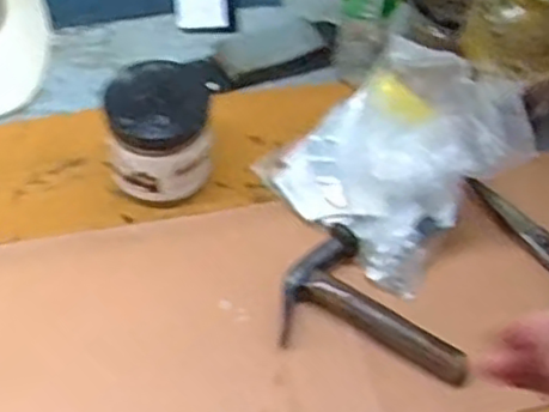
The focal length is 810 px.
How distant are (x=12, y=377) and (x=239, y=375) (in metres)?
0.175

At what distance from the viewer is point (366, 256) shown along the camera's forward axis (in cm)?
67.9

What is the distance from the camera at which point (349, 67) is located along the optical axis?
81.1cm

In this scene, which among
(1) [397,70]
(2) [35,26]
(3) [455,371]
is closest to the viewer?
(3) [455,371]

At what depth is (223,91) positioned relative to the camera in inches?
31.70

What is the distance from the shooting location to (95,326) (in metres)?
0.617

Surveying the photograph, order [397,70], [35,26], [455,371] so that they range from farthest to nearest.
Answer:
[35,26] > [397,70] > [455,371]

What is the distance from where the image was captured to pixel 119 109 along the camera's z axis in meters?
0.649

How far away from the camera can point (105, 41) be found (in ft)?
2.778

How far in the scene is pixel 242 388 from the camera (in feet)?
2.025

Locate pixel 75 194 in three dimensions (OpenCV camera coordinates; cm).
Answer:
(-18.2, -1.0, 72.0)

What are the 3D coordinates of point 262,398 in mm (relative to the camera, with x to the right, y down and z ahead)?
(-10, 148, 616)

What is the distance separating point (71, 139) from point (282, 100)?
0.213 m

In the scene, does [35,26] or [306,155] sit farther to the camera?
[35,26]

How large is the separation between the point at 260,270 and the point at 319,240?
5.7 centimetres

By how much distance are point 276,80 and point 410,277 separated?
0.846 feet

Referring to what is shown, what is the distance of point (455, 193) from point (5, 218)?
1.286 feet

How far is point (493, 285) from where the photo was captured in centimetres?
68.5

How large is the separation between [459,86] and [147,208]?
286 mm

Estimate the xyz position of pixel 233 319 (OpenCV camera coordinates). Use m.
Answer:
(-0.034, 0.092, 0.653)

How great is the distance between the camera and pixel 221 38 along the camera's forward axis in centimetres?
85.4

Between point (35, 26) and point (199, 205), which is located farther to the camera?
point (35, 26)
